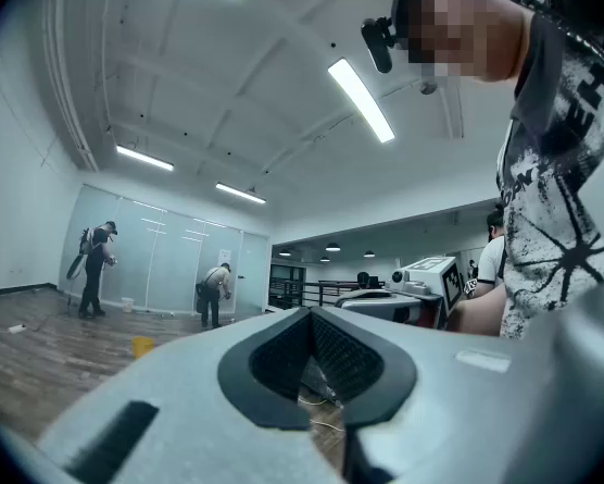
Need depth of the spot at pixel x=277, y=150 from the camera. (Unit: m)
Roughly 3.40 meters
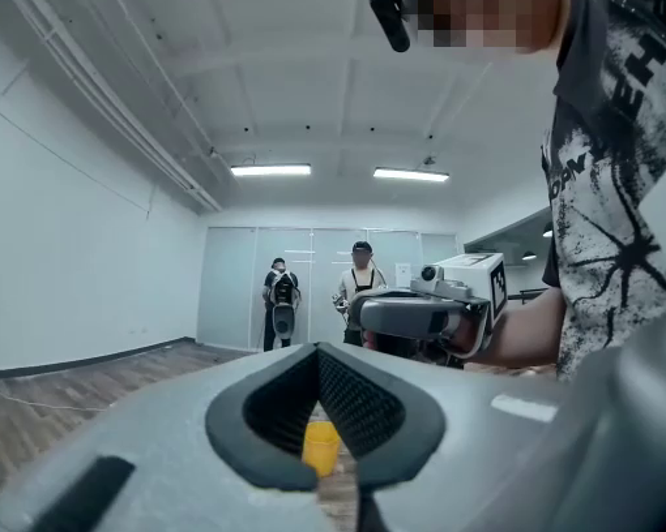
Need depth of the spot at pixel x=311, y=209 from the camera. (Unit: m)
Roughly 3.87 meters
